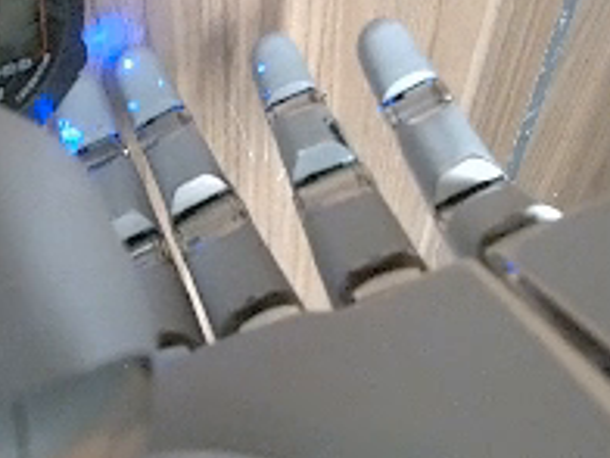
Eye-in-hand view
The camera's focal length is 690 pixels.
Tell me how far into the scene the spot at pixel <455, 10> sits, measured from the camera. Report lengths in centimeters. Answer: Approximately 31 centimeters
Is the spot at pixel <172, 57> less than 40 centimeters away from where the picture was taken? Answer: Yes
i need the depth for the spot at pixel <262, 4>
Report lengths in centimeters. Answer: Approximately 22 centimeters
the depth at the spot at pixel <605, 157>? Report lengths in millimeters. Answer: Approximately 625 millimeters
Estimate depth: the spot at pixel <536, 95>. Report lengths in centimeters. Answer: Approximately 43 centimeters
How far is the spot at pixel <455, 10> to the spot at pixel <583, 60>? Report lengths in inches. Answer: Approximately 7 inches
